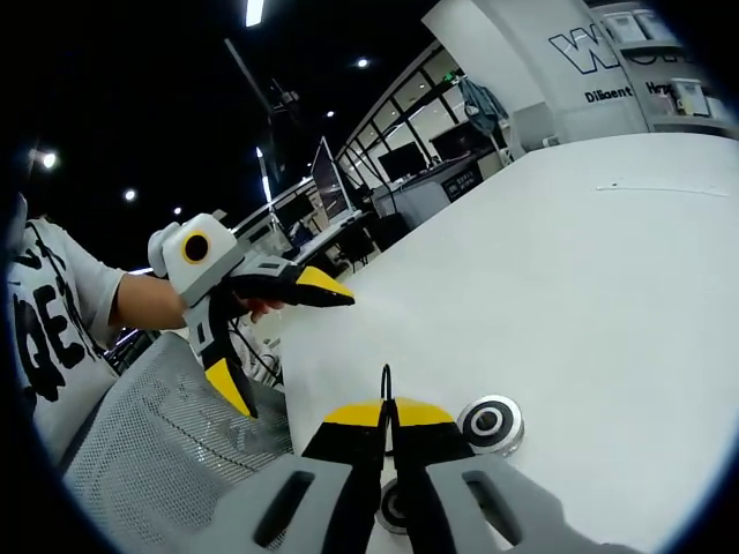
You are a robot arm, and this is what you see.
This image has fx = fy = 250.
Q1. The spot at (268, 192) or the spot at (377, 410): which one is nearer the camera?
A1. The spot at (377, 410)

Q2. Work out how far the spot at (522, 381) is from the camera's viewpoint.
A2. Approx. 5.7 inches

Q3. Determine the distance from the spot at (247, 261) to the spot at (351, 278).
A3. Approx. 15.2 inches

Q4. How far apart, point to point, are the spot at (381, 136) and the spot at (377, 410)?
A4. Approx. 185.6 inches

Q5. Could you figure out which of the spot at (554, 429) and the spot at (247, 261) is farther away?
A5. The spot at (247, 261)

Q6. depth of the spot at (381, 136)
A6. Approx. 154.4 inches

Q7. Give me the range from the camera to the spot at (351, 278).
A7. Approx. 23.6 inches

